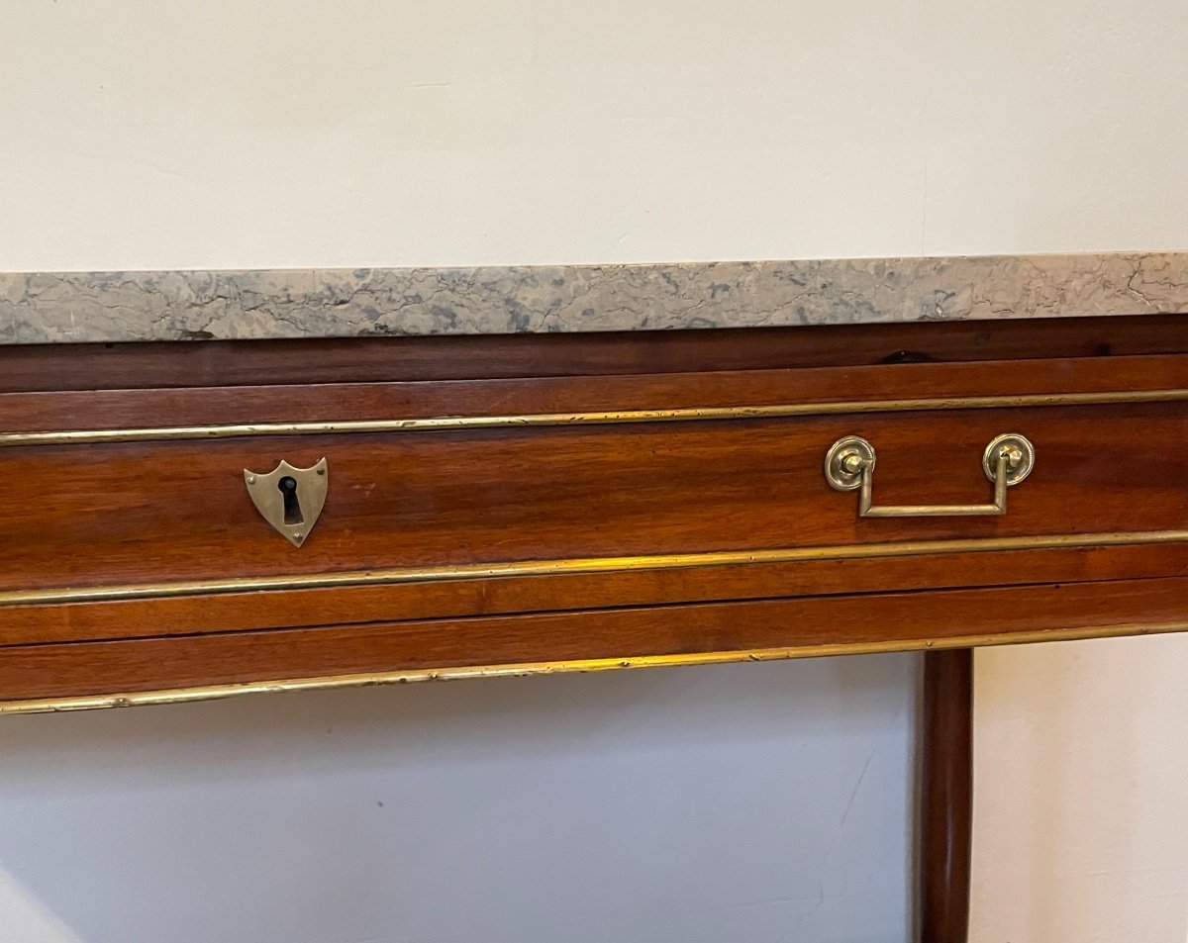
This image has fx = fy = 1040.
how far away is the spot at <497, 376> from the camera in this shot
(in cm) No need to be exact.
51 cm
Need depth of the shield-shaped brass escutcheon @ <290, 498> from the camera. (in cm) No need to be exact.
51 cm
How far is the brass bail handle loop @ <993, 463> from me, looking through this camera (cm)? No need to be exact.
54 cm
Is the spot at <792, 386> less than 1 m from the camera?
yes
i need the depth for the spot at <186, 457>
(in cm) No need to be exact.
50 cm
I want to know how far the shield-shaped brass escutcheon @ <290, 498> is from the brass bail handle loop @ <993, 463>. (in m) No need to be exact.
0.36 m
